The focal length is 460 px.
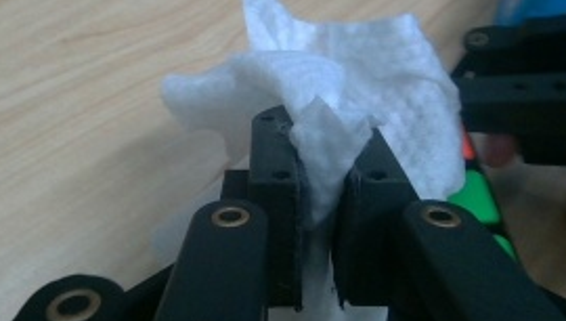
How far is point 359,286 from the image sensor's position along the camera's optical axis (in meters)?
0.080

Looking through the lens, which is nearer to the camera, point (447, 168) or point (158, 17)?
point (447, 168)

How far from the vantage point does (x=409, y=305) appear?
0.241 ft

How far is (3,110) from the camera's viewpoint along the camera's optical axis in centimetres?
17.2

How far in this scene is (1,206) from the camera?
15.5 centimetres

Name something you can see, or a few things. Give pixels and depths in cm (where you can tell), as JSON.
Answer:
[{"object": "cube", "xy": [481, 198], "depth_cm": 10.4}, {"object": "crumpled white wipe", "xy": [346, 89]}]

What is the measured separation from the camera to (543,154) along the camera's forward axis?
0.165m

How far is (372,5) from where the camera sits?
23.7 centimetres

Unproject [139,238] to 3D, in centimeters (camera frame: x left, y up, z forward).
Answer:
(5.0, -2.7, 15.8)

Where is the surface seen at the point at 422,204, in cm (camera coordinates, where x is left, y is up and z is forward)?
(-2.2, -0.7, 7.4)

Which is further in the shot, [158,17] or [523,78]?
[158,17]

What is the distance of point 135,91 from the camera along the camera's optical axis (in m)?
0.186

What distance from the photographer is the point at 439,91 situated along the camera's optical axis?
11.1 cm

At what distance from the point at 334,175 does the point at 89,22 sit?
0.165m

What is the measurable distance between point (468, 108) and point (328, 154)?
0.248ft

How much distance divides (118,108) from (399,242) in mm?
142

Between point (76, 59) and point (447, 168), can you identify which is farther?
point (76, 59)

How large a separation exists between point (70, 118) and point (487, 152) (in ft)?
0.544
